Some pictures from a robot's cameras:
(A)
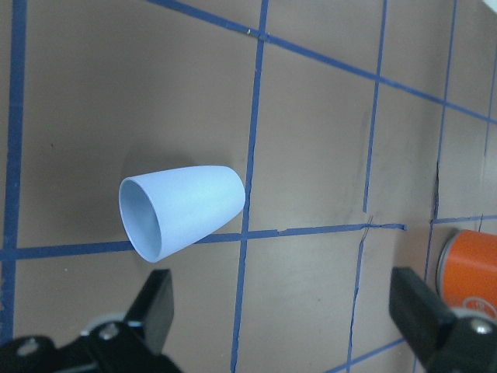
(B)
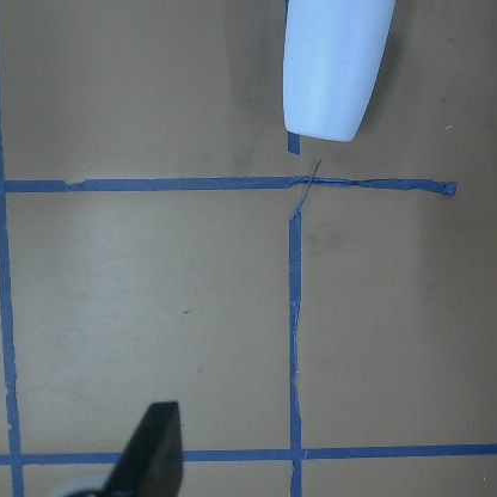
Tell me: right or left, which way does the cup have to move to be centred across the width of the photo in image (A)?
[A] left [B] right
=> [B] right
